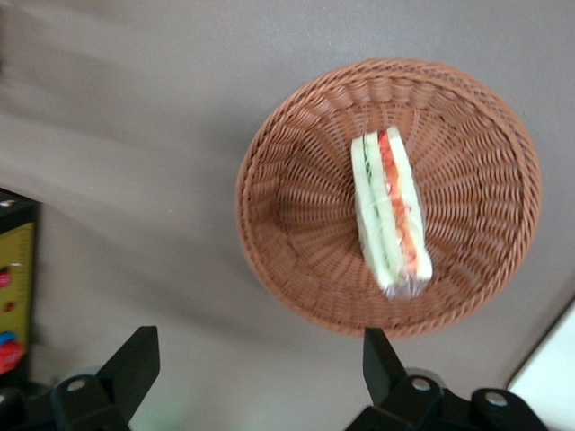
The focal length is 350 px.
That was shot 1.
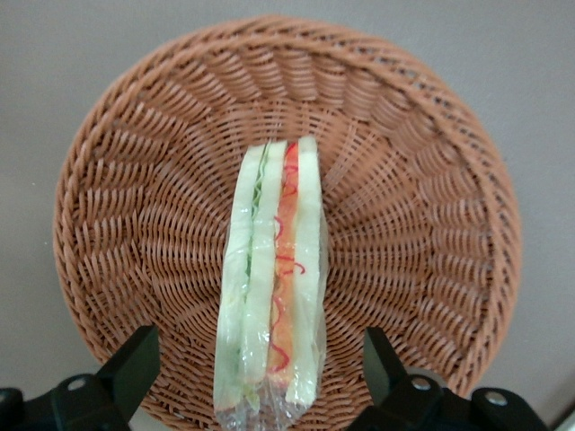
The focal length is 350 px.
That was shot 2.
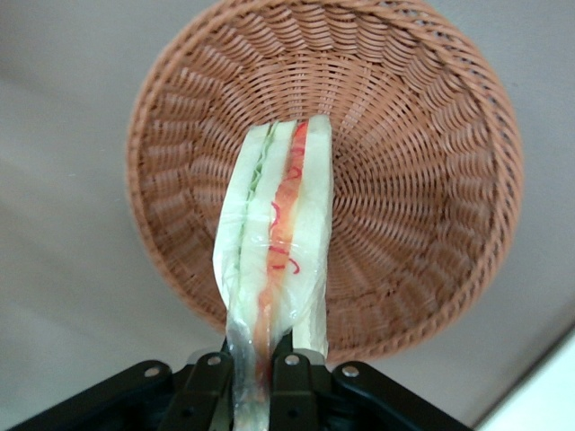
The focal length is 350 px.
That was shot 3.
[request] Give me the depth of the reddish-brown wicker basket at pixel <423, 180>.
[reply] 27.6 cm.
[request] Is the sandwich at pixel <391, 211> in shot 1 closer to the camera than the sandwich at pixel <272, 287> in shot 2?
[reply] No.
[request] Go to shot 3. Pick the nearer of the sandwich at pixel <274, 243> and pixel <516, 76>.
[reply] The sandwich at pixel <274, 243>.
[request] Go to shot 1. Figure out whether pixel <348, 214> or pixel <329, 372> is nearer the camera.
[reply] Pixel <348, 214>.
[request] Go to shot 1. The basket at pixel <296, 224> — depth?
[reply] 40.6 cm.
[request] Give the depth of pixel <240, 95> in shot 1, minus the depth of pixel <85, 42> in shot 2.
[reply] 12.4 cm.
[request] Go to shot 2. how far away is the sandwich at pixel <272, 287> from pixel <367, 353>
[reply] 5.4 cm.
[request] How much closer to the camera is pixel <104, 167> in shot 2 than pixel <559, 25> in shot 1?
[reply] 9.3 cm.
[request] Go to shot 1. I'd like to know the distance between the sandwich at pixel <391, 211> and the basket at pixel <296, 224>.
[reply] 13.1 cm.
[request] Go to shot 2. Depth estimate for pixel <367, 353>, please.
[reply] 13.7 cm.
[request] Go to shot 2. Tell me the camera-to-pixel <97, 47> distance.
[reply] 25.3 cm.
